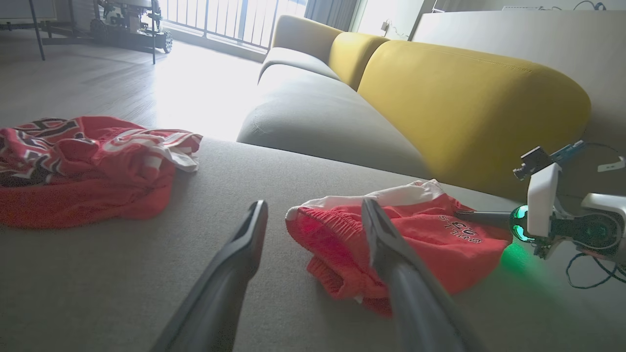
Could you work out the distance between pixel (512, 326) and pixel (559, 58)?
(a) 90.4 cm
(b) 45.7 cm
(a) 90.4 cm
is pixel (123, 217) behind pixel (129, 273) depth-wise
(a) No
(b) Yes
(b) Yes
closer one? pixel (72, 211) / pixel (559, 58)
(a) pixel (559, 58)
(b) pixel (72, 211)
(b) pixel (72, 211)
For this image, is the camera closer to pixel (137, 40) or not, when compared with pixel (318, 294)?
(a) No
(b) Yes
(a) No
Checking: how far is pixel (123, 217) from pixel (318, 294)?
(a) 19.3 cm
(b) 11.4 cm
(c) 6.7 cm
(d) 32.8 cm
(a) 19.3 cm
